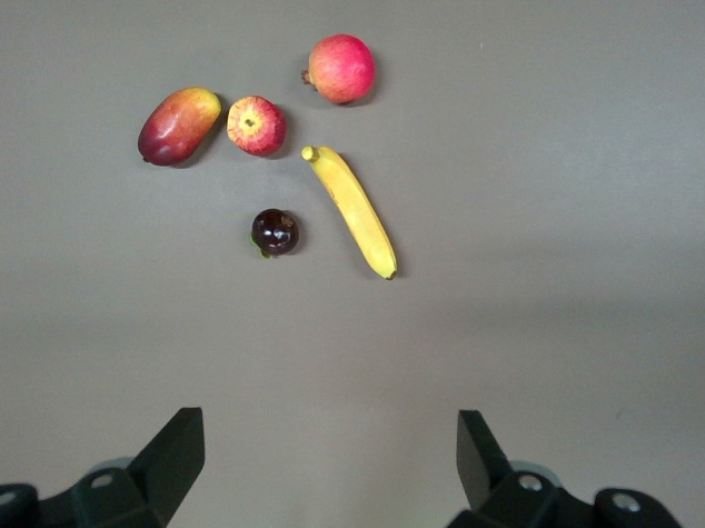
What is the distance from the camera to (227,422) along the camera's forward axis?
2.105ft

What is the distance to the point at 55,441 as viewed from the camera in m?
0.670

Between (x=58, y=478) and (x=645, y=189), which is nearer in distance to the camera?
(x=645, y=189)

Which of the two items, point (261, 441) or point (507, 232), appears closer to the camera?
point (507, 232)

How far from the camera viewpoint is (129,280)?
24.49 inches

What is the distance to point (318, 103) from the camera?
0.565 m

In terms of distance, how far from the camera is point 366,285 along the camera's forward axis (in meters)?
0.593

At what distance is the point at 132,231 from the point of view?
61.1 centimetres

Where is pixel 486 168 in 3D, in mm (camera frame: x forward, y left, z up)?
(558, -174, 124)

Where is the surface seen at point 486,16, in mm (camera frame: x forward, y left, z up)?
(532, -166, 307)

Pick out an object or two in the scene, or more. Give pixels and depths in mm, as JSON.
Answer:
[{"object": "banana", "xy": [351, 210], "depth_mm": 533}, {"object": "apple", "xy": [257, 125], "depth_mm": 514}]

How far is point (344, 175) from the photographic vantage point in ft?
1.725

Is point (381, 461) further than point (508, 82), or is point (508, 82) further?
point (381, 461)

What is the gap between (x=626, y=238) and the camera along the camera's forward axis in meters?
0.554

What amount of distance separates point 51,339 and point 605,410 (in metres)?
0.812

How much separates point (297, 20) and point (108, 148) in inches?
12.22

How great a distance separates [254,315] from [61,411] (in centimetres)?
35.0

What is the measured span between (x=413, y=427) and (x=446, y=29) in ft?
1.760
